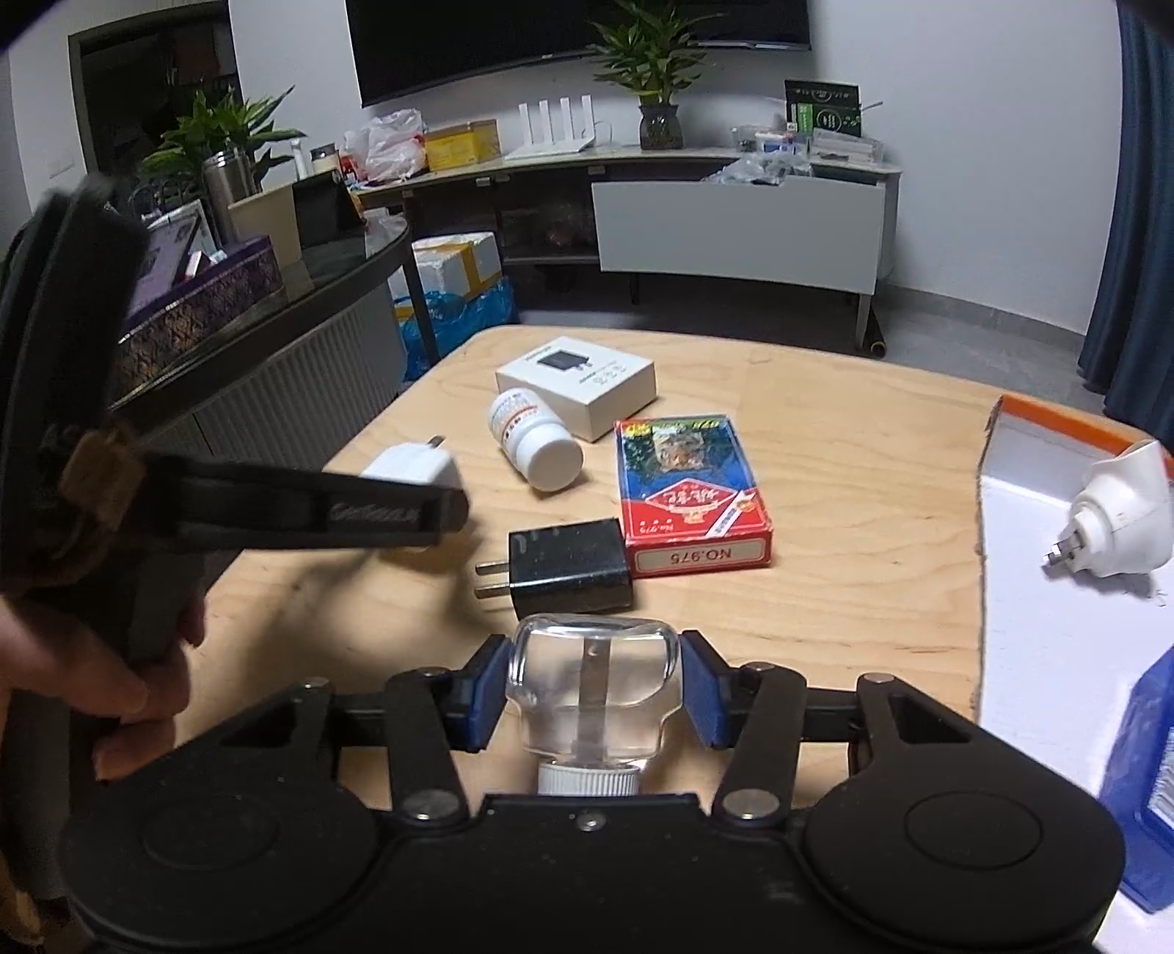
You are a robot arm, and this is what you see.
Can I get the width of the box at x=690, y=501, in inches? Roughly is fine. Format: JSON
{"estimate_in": 2}

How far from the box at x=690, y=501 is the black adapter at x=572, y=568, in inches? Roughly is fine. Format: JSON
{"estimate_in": 2}

